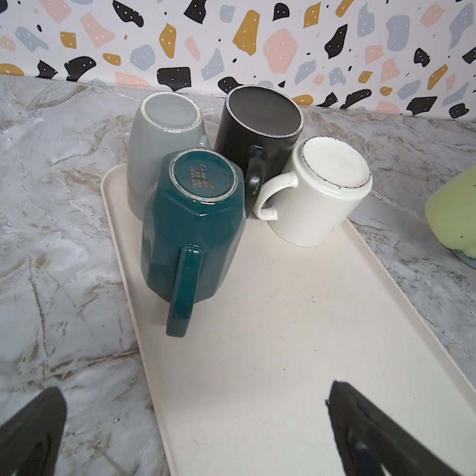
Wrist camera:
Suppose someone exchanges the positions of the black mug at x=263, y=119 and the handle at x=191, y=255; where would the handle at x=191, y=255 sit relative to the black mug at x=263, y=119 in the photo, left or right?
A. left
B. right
B. right
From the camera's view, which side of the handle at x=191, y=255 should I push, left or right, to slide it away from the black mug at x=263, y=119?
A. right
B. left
A. right
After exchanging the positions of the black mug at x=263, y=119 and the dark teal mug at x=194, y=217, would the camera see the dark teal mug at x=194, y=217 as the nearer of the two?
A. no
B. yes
A. no
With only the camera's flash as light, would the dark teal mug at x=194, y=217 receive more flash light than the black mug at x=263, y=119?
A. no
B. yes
B. yes
